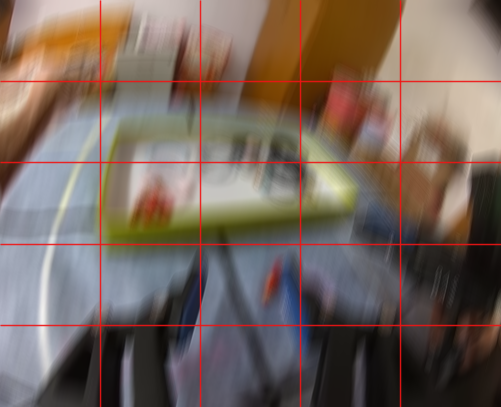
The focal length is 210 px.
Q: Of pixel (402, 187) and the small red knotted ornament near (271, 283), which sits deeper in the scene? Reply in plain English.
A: Pixel (402, 187), by depth.
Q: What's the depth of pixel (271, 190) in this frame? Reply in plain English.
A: 24.5cm from the camera.
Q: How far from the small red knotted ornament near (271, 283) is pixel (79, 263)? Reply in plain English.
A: roughly 15.5cm
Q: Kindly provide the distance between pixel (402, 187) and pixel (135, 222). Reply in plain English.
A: I'd say 76.5cm.
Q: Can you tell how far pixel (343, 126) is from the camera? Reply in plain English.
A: I'd say 101.7cm.
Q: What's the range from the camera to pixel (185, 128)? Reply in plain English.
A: It's about 24.3cm away.
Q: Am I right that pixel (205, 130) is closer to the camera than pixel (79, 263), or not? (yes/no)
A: No.
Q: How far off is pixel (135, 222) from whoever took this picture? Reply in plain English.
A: Maybe 12.6cm.
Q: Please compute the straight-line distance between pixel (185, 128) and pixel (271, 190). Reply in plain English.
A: Roughly 13.5cm.
